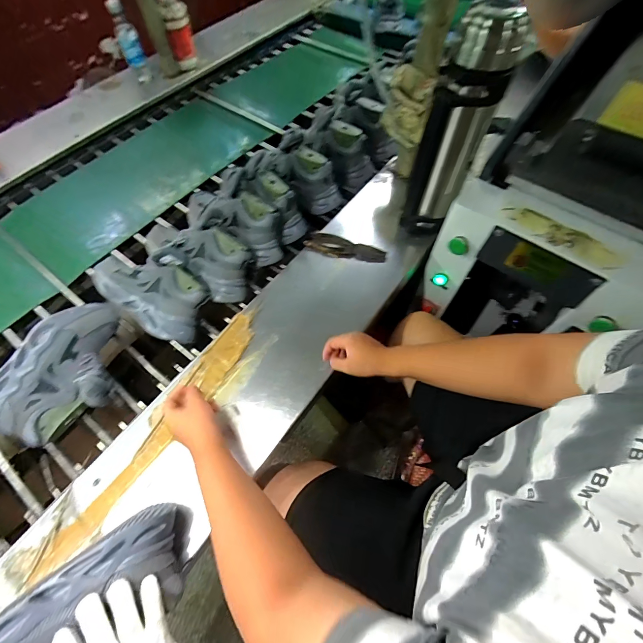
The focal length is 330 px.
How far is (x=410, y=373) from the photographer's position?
53.8cm

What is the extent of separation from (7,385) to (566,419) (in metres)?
0.832

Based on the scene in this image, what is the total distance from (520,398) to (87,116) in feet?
5.045

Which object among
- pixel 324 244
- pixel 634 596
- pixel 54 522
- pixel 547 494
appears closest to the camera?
pixel 634 596

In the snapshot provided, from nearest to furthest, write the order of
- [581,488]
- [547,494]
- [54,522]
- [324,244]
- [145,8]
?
[581,488]
[547,494]
[54,522]
[324,244]
[145,8]

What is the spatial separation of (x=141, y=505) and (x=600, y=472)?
2.088 ft

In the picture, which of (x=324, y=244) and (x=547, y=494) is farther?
(x=324, y=244)

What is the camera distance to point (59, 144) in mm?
1089

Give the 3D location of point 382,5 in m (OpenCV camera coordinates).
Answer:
(0.268, -1.383, 1.429)

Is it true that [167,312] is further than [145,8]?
No

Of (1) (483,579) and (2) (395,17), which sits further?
(2) (395,17)

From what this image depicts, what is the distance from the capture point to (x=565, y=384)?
0.405 m

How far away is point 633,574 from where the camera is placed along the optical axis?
159 mm

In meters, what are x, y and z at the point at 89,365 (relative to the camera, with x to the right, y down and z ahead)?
(-0.459, 0.086, 0.647)

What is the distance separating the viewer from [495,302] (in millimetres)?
1015

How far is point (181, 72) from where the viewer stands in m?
1.299

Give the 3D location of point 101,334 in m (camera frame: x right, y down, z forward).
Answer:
(-0.457, 0.026, 0.678)

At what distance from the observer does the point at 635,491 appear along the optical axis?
0.189 m

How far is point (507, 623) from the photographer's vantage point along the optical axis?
16.7cm

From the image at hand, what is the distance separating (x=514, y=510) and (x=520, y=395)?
251 mm

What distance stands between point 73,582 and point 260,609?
0.296 meters

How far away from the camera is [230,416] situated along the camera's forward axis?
2.023ft

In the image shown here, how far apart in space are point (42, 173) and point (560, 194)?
54.90 inches
